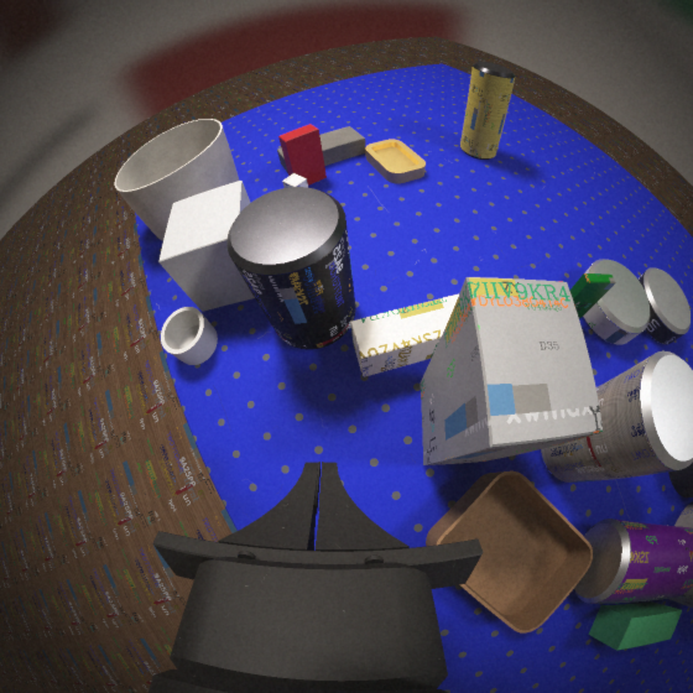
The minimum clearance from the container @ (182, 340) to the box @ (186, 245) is 0.4 inches.
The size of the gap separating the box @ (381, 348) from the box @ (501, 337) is 0.7 inches.
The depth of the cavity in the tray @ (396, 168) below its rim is 0.3 inches.
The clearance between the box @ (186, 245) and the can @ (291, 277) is 0.4 inches.
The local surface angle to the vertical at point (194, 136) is 2 degrees.
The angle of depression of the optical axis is 66 degrees.
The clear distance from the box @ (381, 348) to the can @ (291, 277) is 0.4 inches.
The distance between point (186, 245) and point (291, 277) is 4.4 inches.
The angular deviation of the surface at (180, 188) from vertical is 2 degrees.
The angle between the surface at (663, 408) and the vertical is 90 degrees.
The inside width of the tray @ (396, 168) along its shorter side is 1.5 inches.
